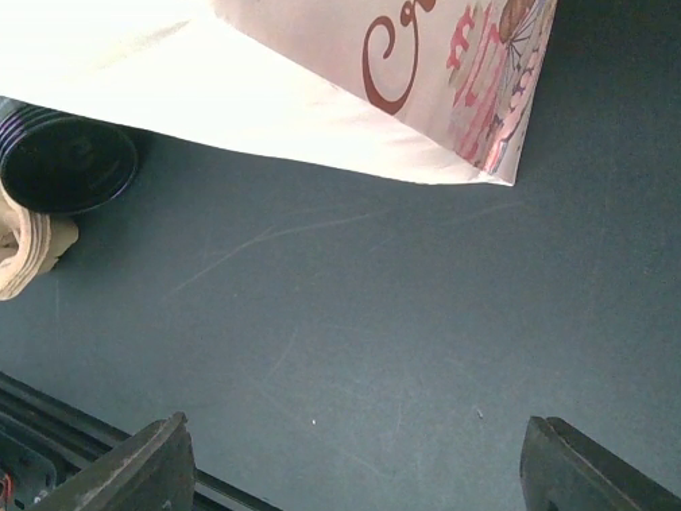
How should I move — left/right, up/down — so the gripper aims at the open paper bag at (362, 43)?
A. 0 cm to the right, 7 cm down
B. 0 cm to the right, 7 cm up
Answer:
B
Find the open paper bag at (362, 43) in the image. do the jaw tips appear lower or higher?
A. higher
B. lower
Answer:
B
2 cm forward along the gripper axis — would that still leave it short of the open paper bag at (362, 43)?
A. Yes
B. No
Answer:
A
